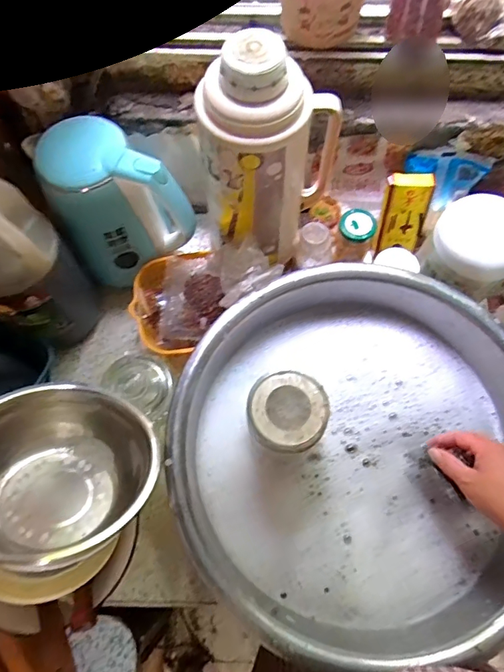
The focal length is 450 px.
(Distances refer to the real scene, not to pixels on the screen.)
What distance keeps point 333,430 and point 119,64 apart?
51.6 cm

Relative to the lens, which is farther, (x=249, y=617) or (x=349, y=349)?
(x=349, y=349)

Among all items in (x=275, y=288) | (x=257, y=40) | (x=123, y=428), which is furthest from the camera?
(x=275, y=288)

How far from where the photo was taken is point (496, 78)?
1.863 feet

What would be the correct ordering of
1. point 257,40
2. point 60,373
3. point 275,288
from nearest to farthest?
point 257,40 → point 275,288 → point 60,373

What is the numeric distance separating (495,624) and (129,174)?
1.895 ft

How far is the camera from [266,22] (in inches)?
22.96

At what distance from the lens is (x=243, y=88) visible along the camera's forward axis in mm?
416

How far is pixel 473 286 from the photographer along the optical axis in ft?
1.826

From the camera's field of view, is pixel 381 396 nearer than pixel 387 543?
No

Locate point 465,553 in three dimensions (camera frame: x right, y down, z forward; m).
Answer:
(0.239, 0.242, 0.507)

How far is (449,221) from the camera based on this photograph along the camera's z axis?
550 millimetres

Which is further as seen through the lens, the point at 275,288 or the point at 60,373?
the point at 60,373

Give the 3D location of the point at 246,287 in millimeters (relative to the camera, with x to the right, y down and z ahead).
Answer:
(-6, -56, 521)

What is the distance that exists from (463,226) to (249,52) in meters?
0.318

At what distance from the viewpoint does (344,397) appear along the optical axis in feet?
1.831

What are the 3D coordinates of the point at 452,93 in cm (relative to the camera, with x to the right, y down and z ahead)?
(25.9, -31.3, 58.7)

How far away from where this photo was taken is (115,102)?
0.580 m

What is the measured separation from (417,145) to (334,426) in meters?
0.387

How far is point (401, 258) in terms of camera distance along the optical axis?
0.605 m

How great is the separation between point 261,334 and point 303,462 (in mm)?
162

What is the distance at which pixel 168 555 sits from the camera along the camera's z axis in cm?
55.3

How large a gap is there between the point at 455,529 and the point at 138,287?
1.612 feet
